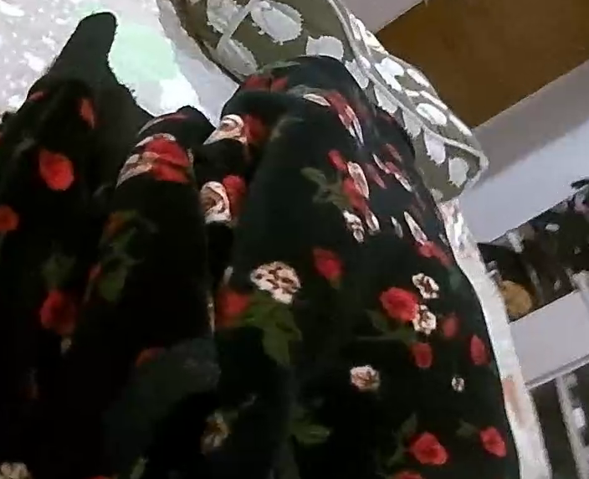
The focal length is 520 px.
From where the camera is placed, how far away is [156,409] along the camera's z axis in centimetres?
9.6

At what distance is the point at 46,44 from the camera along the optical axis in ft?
0.81

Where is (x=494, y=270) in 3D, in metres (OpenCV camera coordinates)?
(1.015, 0.129, 2.465)

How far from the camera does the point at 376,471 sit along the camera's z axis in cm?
11.9

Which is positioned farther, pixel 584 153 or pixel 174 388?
pixel 584 153

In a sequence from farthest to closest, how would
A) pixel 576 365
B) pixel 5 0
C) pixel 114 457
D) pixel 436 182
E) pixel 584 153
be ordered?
1. pixel 584 153
2. pixel 576 365
3. pixel 436 182
4. pixel 5 0
5. pixel 114 457

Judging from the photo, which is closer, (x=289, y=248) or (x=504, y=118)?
(x=289, y=248)

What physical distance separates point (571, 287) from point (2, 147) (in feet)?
7.90

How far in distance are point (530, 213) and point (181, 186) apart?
299.2cm

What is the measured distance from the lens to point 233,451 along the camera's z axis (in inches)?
3.69

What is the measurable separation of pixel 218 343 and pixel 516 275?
2517 mm

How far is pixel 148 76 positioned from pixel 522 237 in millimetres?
2462

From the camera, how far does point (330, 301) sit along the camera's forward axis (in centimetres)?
13.1

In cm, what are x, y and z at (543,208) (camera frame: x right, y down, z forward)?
(143.5, -22.1, 272.6)

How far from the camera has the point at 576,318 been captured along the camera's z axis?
1.80 meters

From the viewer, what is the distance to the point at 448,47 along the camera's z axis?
268.5 centimetres

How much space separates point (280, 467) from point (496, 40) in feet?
10.21

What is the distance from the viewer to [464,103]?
3.08 meters

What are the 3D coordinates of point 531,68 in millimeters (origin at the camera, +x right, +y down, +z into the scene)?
(1504, -1121, 2892)

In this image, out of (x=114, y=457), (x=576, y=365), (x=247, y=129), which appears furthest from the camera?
(x=576, y=365)

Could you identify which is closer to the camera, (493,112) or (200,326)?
(200,326)

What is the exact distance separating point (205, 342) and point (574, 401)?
1.98 m

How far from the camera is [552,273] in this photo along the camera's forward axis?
221.3 cm
